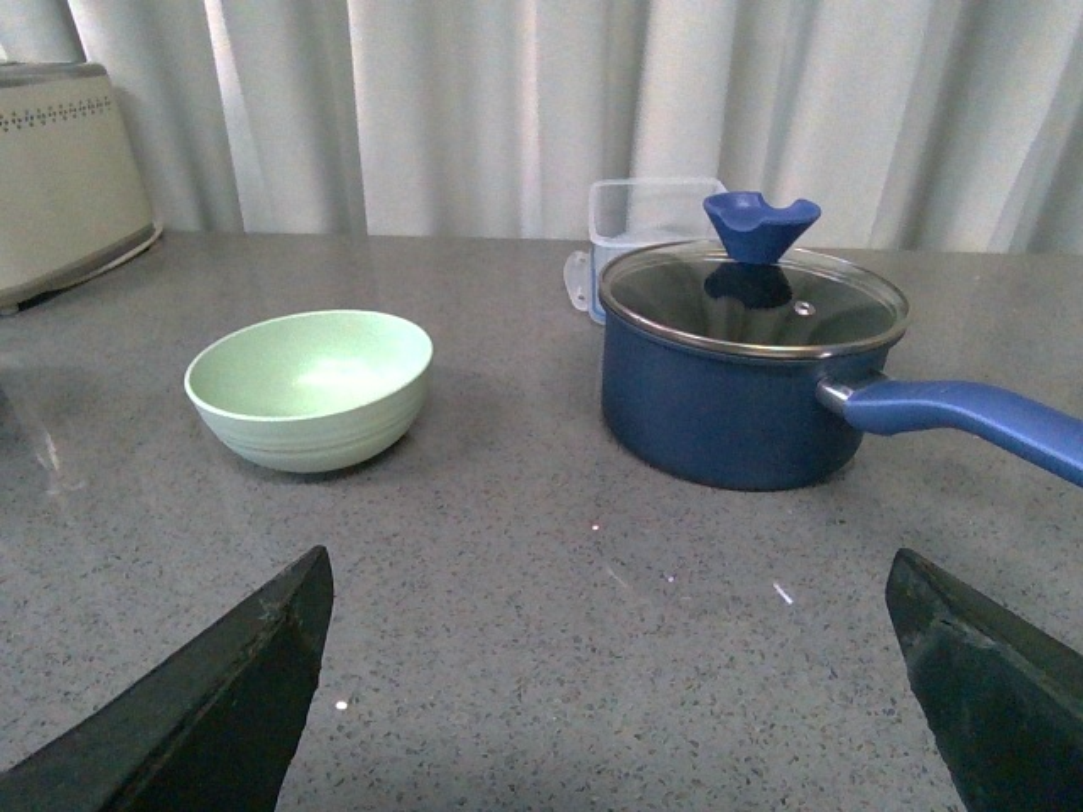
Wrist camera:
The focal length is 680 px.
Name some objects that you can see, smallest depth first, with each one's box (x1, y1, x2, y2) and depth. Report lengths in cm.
1. blue pot with lid: [599, 193, 1083, 491]; 32.5 cm
2. light green bowl: [184, 310, 433, 472]; 44.4 cm
3. beige appliance: [0, 63, 161, 313]; 65.7 cm
4. white curtain: [0, 0, 1083, 254]; 70.1 cm
5. clear plastic container: [563, 178, 726, 323]; 73.9 cm

